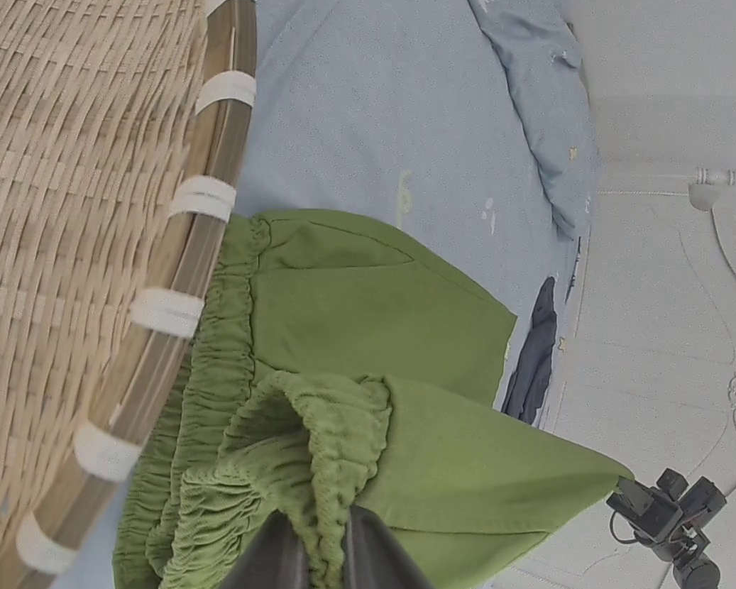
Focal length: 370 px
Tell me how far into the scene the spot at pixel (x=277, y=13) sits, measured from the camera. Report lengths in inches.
7 in

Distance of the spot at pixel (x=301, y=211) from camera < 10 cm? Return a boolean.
false

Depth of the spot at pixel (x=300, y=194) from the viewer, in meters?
0.20 m

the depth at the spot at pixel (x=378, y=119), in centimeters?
26 cm

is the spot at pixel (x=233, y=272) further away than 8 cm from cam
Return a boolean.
true

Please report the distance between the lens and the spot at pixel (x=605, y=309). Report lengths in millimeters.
1023 mm

